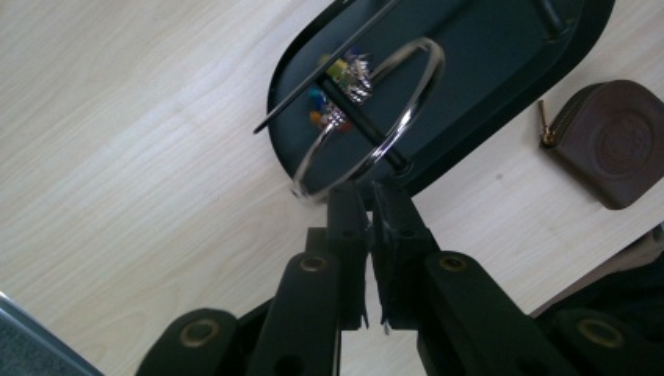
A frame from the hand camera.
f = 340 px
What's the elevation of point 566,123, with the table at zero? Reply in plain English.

Its height is 2 cm.

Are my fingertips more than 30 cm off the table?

Nope

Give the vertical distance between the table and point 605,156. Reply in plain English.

It's 3 cm up.

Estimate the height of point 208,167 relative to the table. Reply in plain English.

It's 0 cm up.

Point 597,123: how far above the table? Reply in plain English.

Its height is 3 cm.

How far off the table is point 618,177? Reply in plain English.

Its height is 3 cm.

